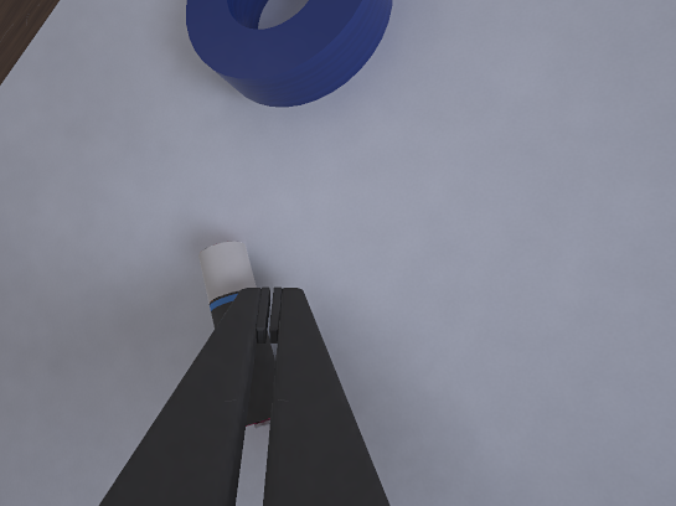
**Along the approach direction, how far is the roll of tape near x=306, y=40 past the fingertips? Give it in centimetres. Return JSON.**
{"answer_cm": 3.8}

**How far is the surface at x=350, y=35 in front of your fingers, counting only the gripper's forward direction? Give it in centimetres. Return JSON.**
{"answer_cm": 3.8}

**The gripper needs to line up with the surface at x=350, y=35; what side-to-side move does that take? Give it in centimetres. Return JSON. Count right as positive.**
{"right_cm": 2.2}

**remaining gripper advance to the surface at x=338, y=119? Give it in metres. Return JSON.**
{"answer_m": 0.040}

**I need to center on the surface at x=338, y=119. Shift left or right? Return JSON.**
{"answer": "right"}

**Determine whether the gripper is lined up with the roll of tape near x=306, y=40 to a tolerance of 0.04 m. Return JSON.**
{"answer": false}

